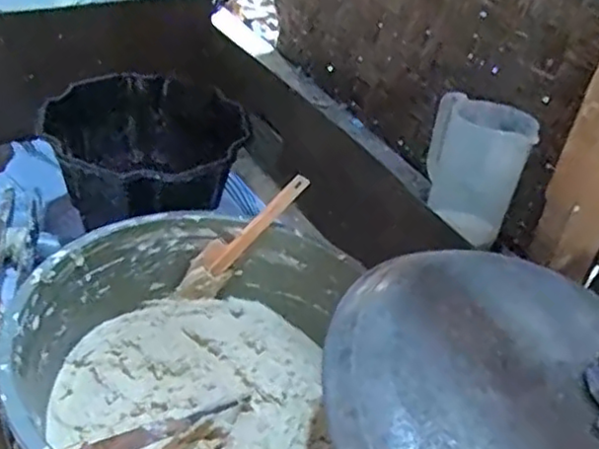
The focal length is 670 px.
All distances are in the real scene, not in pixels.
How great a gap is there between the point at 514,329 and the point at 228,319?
13.97 inches

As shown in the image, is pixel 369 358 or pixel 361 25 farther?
pixel 361 25

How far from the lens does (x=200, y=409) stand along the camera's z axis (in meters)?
0.665

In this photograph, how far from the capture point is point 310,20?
1320 mm

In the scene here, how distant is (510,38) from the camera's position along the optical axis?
2.969 ft

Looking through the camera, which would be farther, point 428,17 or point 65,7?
point 65,7

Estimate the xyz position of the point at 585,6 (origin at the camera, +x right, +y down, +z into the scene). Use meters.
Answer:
(0.317, -0.243, 0.792)

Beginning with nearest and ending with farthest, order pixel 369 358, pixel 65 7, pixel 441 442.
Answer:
pixel 441 442 → pixel 369 358 → pixel 65 7

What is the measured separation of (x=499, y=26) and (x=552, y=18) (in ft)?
0.313

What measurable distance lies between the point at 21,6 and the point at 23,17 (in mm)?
22

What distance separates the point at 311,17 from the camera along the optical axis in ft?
4.305

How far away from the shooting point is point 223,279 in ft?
2.805

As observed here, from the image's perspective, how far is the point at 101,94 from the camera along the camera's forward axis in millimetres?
985

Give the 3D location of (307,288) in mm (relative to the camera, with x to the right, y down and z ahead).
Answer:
(9, 80, 838)

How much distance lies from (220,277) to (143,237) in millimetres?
115

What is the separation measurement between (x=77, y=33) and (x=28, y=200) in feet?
1.156

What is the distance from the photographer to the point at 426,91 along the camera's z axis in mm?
1060

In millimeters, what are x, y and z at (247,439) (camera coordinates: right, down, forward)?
(-54, 220, 679)

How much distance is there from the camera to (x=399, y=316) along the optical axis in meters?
0.623

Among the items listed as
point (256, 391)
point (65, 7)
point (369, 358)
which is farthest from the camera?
point (65, 7)

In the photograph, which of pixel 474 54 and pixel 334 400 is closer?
pixel 334 400

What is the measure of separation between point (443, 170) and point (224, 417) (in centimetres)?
46.5

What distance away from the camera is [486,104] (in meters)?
0.938
